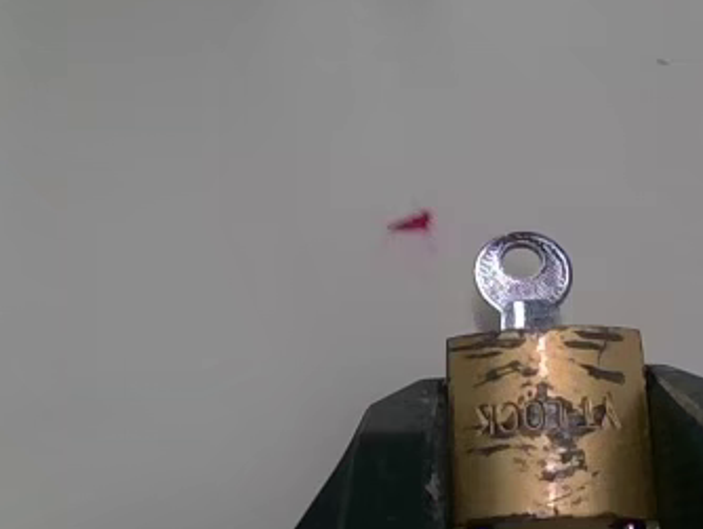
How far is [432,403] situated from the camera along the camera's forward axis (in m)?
0.09

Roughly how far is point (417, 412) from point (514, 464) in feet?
0.04

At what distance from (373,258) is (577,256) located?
32mm

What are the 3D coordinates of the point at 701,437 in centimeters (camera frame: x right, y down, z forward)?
(3.3, 1.6, 7.5)

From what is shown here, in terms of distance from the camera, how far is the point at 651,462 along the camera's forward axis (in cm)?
9.0

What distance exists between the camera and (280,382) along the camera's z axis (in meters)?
0.12

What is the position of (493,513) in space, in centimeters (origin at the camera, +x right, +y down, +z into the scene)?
(1.5, 2.7, 8.8)

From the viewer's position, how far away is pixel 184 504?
0.11 metres

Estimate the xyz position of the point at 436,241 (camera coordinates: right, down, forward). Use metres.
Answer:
(0.013, -0.003, 0.126)

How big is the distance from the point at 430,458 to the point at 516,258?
0.05 meters

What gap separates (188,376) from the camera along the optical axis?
11.5 centimetres

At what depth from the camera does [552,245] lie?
4.45 inches

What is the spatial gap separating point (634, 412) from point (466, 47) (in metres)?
0.08

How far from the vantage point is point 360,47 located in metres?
0.14

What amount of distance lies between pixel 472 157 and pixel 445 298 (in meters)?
0.03

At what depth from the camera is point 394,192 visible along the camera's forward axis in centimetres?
13.0

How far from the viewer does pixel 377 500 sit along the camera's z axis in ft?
0.23
